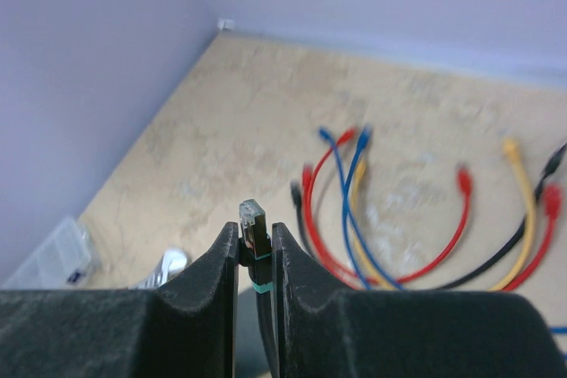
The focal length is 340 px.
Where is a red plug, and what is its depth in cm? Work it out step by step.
Position in the image: (554, 190)
Edge pixels: (552, 183), (552, 219)
Span in the image = 219 - 183 = 36 px
Real span ≈ 3.8 cm
Depth = focal length · real span / span in the image = 340 · 3.8 / 36 = 35.9 cm
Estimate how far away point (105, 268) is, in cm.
62.2
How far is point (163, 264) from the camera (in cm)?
54.3
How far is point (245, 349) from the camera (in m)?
0.41
